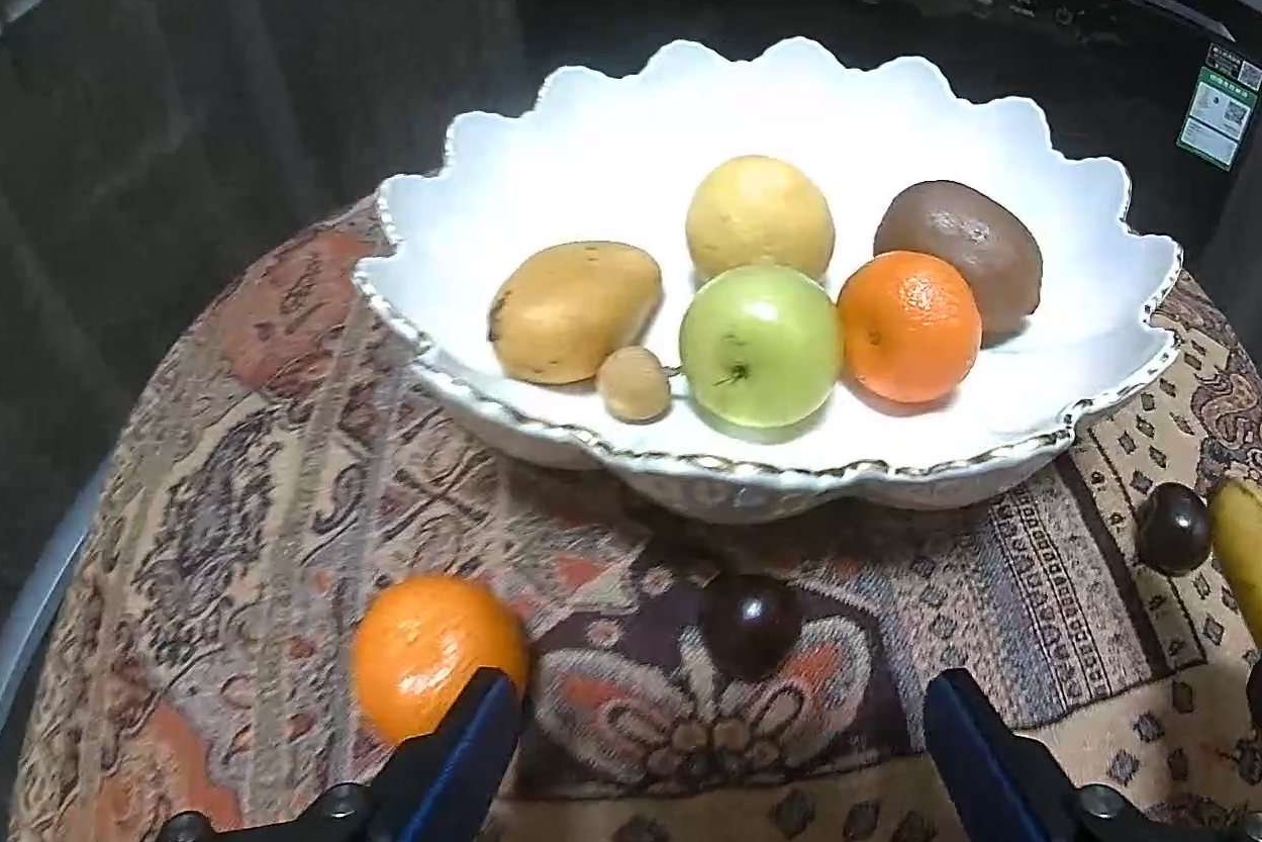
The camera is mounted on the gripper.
If the green apple is to end up where the small dark round fruit at 1174,520 is now, must it go left or right in the camera view?
=> right
Starting your eye at the green apple in the image and moving it to the orange at 427,629, does your gaze move left or right?
=> left
If a sheet slid horizontally across the camera's lens and covered the small dark round fruit at 1174,520 before the orange at 427,629, which side did it come in from, left or right?
=> right
